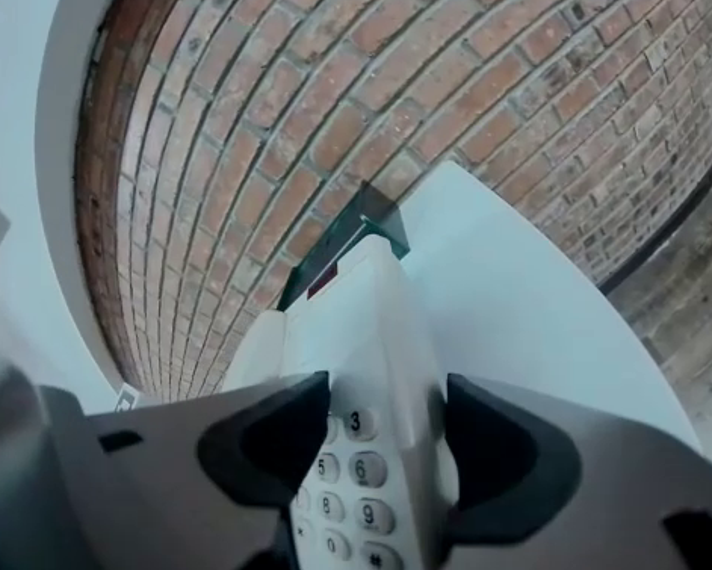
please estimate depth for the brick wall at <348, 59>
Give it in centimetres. 22.2 cm, roughly.
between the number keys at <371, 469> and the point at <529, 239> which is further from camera The point at <529, 239> is further away.
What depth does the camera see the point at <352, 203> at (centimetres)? I'd estimate 33.7 cm.
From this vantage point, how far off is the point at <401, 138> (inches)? 11.5 in or so.
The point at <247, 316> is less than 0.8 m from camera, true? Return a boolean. true
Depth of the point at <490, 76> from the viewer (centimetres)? I'd say 21.0 cm.
